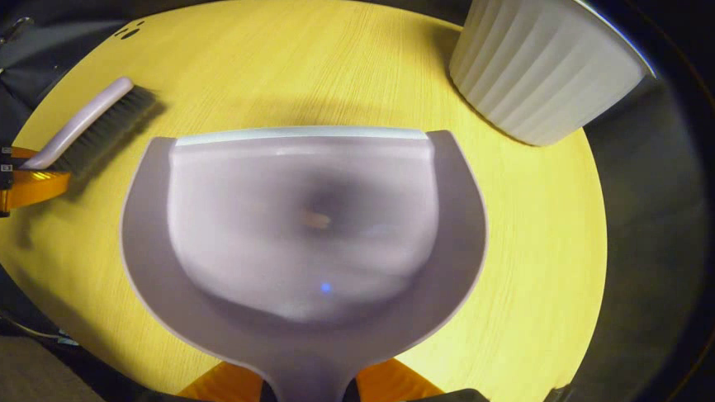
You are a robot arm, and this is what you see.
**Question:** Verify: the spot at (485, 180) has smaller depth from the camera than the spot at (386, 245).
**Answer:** No.

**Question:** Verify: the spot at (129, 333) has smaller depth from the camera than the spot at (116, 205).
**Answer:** Yes.

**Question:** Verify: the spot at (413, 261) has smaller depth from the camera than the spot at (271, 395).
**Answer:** No.

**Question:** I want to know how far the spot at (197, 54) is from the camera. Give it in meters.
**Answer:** About 0.261 m.

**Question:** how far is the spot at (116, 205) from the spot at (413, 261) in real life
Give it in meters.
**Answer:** About 0.266 m.

